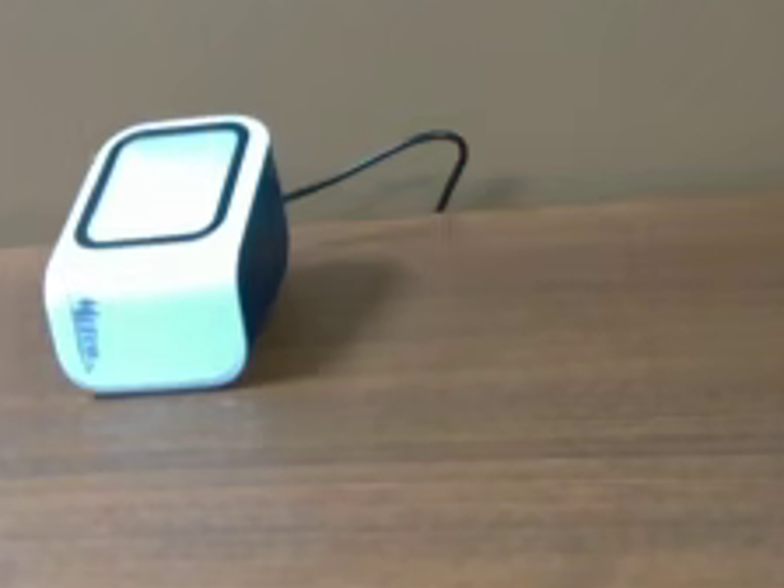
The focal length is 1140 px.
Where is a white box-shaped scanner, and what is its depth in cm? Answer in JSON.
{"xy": [166, 271], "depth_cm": 48.8}
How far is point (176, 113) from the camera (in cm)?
65.7
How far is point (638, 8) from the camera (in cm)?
60.6
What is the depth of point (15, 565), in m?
0.411
